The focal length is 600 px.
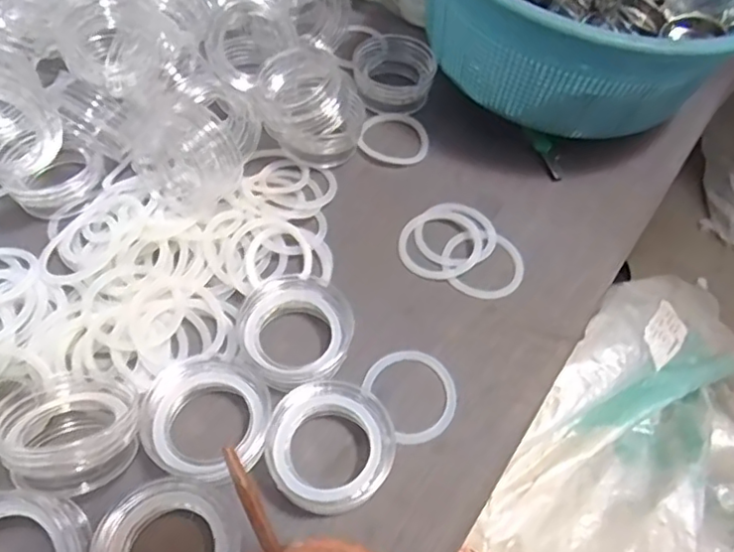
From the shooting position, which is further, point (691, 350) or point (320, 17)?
point (691, 350)

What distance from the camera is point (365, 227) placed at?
17.29 inches

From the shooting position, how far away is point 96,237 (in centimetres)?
40.3

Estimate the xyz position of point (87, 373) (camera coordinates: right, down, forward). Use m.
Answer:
(-0.161, 0.056, 0.347)

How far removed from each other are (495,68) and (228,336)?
0.274 meters

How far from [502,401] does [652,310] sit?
0.497 metres

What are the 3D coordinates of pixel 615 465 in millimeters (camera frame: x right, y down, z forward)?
(324, 246, 785)

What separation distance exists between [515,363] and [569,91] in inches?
7.84

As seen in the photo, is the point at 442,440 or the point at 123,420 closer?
the point at 123,420

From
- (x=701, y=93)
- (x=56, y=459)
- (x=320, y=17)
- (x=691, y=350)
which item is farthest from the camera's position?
(x=691, y=350)

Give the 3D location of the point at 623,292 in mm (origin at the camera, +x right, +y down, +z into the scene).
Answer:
(330, 21, 775)

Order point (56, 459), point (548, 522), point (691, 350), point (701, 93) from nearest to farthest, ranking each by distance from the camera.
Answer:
point (56, 459) → point (701, 93) → point (548, 522) → point (691, 350)

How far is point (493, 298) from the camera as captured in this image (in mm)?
411

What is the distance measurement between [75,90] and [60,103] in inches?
0.55

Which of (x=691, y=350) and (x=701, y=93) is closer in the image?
(x=701, y=93)

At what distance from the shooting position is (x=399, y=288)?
1.357ft

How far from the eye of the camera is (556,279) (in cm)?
42.9

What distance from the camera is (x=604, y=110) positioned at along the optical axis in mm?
448

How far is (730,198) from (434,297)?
1232mm

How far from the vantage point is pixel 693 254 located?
1361mm

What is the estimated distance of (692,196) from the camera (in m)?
1.369

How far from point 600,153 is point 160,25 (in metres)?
0.350

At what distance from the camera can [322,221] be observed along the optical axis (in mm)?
438
